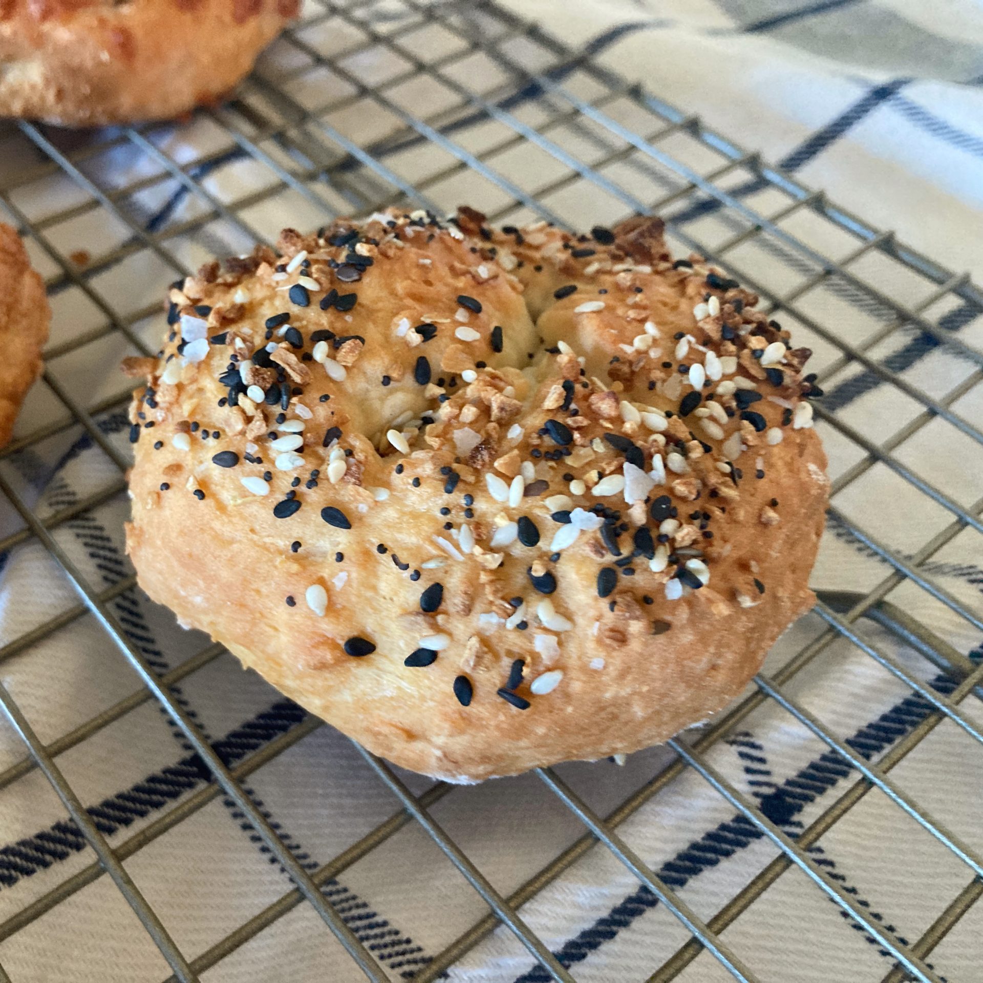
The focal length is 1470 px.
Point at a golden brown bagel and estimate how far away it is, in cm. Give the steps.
Location: (478, 483)
Edges: (132, 435), (819, 530)
Span in the image = √((819 - 132)² + (530 - 435)²) = 694 px
True span ≈ 9.0 cm
Distance = focal length × true span / span in the image = 1470 × 9.0 / 694 = 19.1 cm
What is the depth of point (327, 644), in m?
0.185
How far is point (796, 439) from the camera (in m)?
0.202
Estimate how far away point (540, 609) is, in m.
0.182
